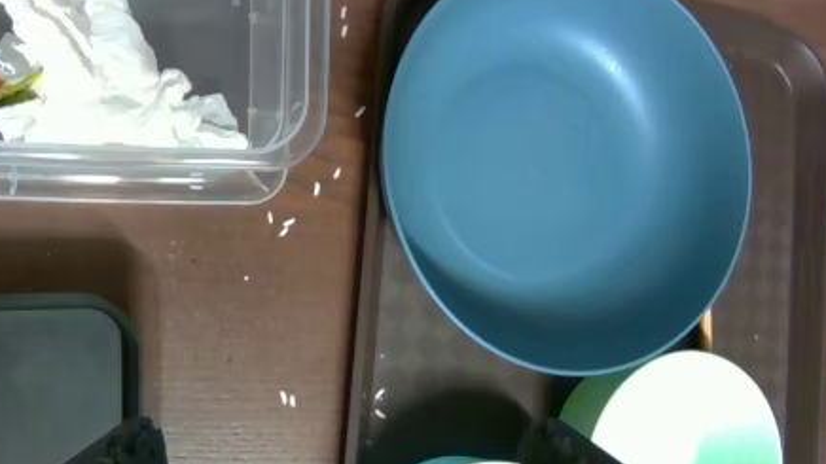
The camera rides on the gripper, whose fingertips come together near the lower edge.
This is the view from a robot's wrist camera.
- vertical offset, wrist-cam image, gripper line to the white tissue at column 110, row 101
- The white tissue at column 110, row 101 is 0.015 m up.
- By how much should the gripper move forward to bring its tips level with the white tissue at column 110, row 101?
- It's 0.157 m.
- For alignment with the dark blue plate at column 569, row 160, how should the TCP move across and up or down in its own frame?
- It's 0.127 m to the right and 0.041 m down in the gripper's frame.
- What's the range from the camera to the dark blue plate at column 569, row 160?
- 0.339 m, roughly.
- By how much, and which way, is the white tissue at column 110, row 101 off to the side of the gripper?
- Approximately 0.085 m to the left.
